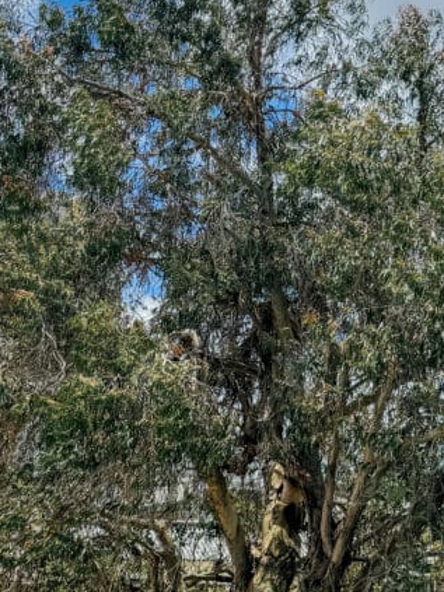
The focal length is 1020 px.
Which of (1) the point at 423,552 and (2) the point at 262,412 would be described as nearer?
(1) the point at 423,552

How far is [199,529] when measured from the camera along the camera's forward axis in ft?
51.3

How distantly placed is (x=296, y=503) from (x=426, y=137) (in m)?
6.02

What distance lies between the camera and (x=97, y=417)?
39.0 ft

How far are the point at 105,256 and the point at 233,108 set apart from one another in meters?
3.27

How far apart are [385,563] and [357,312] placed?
3336mm

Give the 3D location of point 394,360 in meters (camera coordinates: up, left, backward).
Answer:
(-0.76, -2.04, -11.97)

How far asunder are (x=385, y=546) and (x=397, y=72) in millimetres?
6529

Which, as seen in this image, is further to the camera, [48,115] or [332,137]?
[48,115]

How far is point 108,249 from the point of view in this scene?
45.5ft

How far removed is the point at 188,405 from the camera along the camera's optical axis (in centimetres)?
1204

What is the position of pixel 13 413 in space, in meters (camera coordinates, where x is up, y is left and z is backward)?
(-1.47, 2.58, -12.96)

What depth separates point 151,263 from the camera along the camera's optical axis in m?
15.1

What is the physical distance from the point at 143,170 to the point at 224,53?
2124mm

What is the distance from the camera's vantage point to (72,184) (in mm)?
14381

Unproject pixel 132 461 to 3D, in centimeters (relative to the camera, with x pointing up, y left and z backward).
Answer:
(-206, 111, -1277)

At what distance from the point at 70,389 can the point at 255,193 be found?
177 inches

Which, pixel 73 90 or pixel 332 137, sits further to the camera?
pixel 73 90

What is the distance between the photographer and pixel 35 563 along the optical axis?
14.0 metres

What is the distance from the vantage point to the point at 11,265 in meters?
13.6

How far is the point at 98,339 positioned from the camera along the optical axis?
12405 mm
